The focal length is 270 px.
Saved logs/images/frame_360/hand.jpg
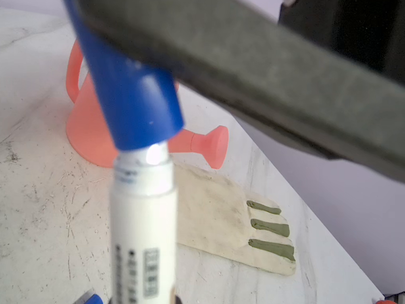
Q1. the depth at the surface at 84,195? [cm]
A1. approximately 27.4 cm

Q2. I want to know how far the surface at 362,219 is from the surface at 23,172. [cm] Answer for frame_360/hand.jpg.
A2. approximately 63.6 cm

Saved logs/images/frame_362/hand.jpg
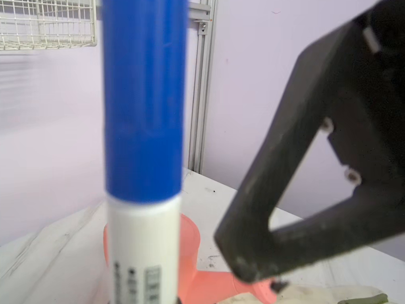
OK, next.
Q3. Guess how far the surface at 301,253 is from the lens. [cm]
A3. approximately 8.2 cm

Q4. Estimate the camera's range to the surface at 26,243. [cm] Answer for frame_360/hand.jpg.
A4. approximately 20.8 cm

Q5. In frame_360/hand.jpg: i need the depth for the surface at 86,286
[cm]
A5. approximately 22.3 cm

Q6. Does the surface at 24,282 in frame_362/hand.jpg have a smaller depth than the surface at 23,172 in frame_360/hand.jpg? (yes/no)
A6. no

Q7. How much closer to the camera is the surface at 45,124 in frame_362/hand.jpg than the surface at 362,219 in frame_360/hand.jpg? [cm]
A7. 20.9 cm

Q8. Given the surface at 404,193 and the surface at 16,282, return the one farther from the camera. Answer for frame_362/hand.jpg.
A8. the surface at 16,282

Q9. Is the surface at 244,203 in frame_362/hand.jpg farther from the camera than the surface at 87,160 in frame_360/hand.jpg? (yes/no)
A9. no

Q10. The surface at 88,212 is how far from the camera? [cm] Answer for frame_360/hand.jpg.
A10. approximately 26.4 cm

